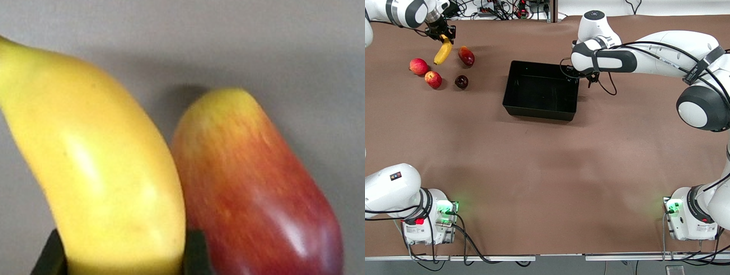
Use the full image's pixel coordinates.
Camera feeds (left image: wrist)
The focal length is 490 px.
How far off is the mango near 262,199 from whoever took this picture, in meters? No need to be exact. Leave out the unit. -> 0.22
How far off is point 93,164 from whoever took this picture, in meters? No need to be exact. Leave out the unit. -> 0.13
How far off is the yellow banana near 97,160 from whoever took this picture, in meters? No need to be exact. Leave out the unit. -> 0.13
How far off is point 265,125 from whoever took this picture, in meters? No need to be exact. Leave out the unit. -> 0.23
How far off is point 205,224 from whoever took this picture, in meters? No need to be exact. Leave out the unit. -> 0.23
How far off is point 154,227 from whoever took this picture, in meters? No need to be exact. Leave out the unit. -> 0.14
